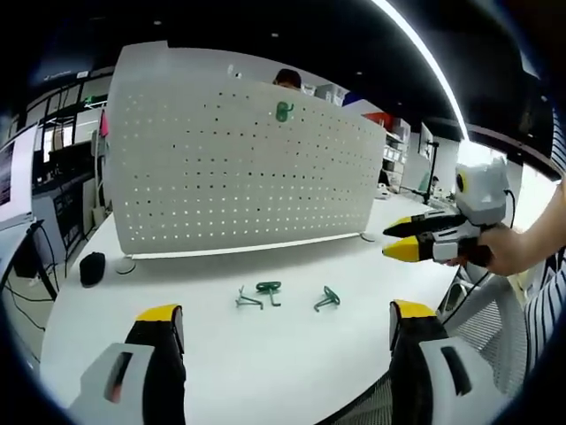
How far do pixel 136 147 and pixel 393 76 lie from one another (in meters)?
3.717

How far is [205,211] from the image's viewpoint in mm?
353

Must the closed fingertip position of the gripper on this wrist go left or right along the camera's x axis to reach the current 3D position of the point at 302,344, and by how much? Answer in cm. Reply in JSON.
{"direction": "right", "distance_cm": 2.8}

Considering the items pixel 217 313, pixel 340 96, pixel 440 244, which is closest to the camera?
pixel 440 244

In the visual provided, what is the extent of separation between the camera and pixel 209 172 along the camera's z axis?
12.89 inches

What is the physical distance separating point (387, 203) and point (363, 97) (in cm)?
319.4

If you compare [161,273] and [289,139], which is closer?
[161,273]

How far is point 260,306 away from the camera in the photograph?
0.914 ft

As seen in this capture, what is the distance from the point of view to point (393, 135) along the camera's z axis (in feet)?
10.631

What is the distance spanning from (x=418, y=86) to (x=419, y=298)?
150.43 inches

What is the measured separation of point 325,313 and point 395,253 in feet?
0.517

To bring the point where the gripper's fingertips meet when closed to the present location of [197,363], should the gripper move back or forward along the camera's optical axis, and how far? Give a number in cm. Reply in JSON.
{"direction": "forward", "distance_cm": 3.7}

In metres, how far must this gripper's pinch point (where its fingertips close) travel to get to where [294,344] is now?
0.156

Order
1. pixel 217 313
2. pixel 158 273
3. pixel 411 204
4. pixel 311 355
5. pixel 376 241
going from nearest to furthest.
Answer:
pixel 311 355 → pixel 217 313 → pixel 158 273 → pixel 376 241 → pixel 411 204

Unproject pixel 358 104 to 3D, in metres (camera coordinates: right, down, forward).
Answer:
(1.534, -2.362, 3.135)

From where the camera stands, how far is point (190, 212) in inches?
13.36

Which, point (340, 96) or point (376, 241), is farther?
point (340, 96)

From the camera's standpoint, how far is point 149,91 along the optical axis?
0.210 metres

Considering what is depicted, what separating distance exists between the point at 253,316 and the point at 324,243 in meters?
0.315

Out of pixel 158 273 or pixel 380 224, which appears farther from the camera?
pixel 380 224

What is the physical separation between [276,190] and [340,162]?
0.620 ft

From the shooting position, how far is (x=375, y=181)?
548mm

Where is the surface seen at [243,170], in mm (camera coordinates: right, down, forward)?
(-81, -95, 357)

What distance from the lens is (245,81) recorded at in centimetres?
28.3

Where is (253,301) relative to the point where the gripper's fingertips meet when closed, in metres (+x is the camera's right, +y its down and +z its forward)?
(-0.049, 0.086, 0.161)

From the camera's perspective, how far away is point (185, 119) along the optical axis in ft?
0.876

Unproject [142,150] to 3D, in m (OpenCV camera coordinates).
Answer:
(-0.256, -0.123, 0.251)
